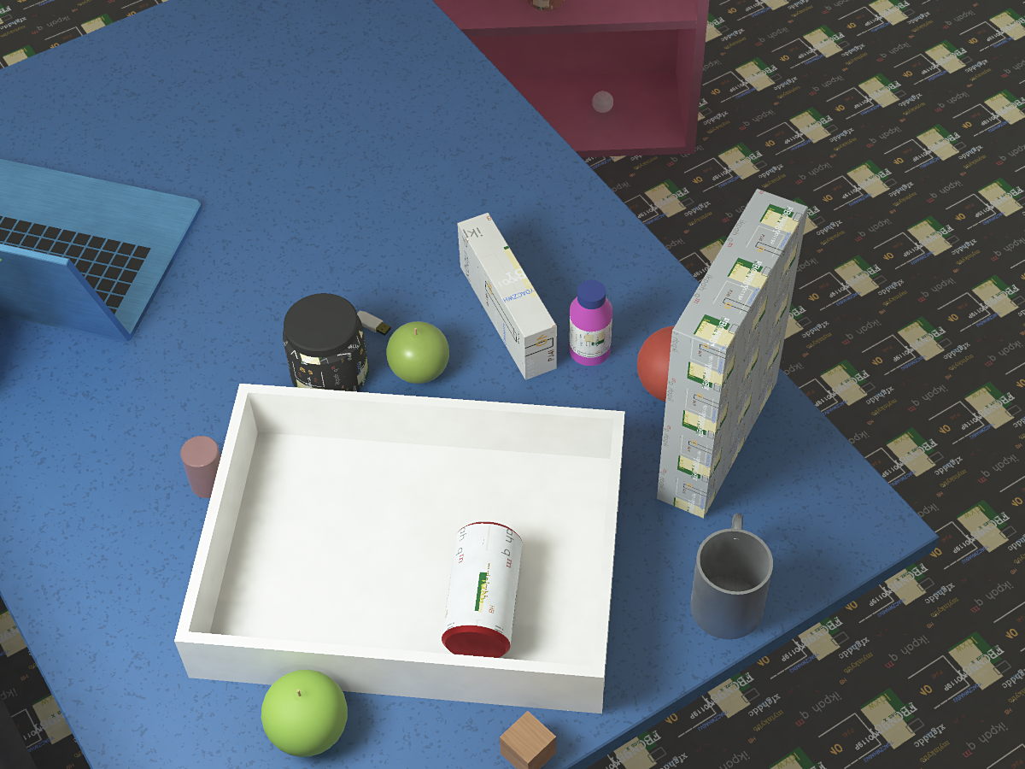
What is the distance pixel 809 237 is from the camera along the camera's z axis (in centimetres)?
290.6

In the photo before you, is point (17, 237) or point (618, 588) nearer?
point (618, 588)

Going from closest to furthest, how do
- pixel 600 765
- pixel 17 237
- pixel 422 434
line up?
pixel 422 434
pixel 17 237
pixel 600 765

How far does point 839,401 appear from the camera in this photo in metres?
2.69

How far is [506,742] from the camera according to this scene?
1503mm

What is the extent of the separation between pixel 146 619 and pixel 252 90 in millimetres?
752

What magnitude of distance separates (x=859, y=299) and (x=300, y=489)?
139.9 cm

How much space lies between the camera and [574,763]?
5.021ft

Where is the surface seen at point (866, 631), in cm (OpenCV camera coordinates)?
(52.6, 36.6, 244.1)

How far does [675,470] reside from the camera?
5.392 ft

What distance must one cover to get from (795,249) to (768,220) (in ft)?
0.18

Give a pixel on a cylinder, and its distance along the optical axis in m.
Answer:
(201, 464), 1.665 m

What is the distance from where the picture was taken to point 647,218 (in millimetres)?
2942

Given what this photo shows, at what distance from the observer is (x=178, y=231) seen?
1.92 meters

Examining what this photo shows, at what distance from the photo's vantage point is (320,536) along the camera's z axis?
5.508ft

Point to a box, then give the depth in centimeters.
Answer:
(729, 351), 147.4 centimeters

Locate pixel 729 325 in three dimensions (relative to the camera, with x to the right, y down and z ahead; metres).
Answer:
(0.194, -0.053, 1.477)

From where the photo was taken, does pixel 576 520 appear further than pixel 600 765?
No

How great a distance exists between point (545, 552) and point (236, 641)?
1.072 feet
